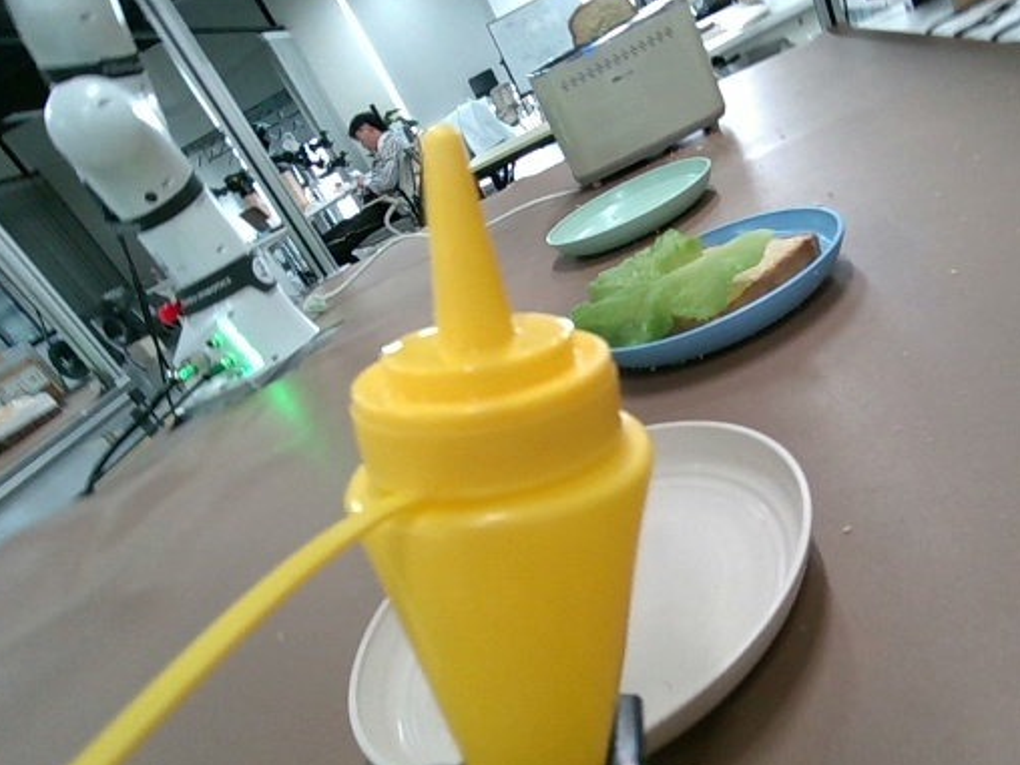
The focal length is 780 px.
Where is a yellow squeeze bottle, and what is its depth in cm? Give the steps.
Pixel: (486, 416)
Opposite edges: (390, 520), (635, 551)
Apparent size = √((635 − 390)² + (551 − 520)²) = 247 px
Actual size ≈ 3.1 cm
Depth = focal length × actual size ÷ apparent size = 780 × 3.1 ÷ 247 = 9.8 cm
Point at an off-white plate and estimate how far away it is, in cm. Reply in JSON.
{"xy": [727, 506], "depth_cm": 32.4}
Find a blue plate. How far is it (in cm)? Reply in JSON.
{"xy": [727, 330], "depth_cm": 45.8}
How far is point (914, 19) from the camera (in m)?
1.212
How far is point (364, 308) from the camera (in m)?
1.170
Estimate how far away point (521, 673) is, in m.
0.103
